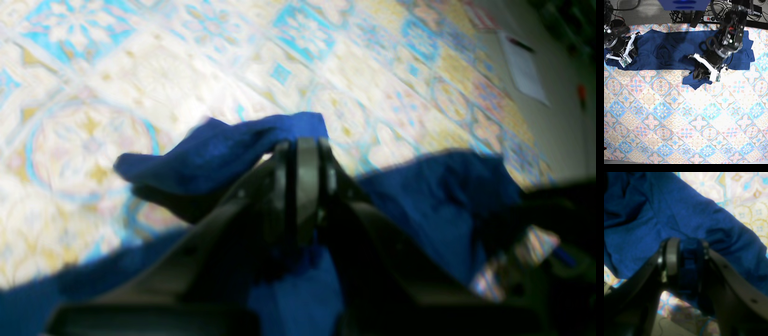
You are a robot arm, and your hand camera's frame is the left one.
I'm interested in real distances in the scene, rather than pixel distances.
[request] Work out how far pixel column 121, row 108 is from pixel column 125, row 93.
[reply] 0.015 metres
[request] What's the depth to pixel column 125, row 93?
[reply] 0.218 metres
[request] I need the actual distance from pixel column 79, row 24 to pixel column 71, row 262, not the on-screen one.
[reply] 0.203 metres
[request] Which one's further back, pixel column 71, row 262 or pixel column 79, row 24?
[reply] pixel column 79, row 24
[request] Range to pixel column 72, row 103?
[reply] 0.199 metres
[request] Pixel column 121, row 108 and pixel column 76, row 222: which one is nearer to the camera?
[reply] pixel column 76, row 222
